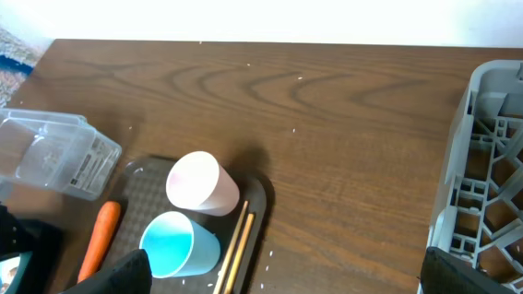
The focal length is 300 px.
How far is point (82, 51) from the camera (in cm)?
78.2
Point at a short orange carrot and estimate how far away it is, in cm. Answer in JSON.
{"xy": [110, 211], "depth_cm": 48.3}
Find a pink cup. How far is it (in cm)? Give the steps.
Pixel: (202, 188)
Edges: (169, 174), (238, 190)
Span in pixels = √((238 − 169)² + (190 − 174)²) = 71 px
Actual span ≈ 9.5 cm
Distance from the camera = focal length × actual span ÷ span in pixels = 300 × 9.5 ÷ 71 = 40.1 cm
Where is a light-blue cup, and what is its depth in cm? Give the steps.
Pixel: (179, 243)
Edges: (139, 247), (216, 240)
Span in pixels = √((216 − 139)² + (247 − 240)²) = 77 px
Actual span ≈ 9.4 cm
Distance from the camera = focal length × actual span ÷ span in pixels = 300 × 9.4 ÷ 77 = 36.6 cm
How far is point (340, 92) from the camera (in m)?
0.469
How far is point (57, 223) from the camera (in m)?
0.549
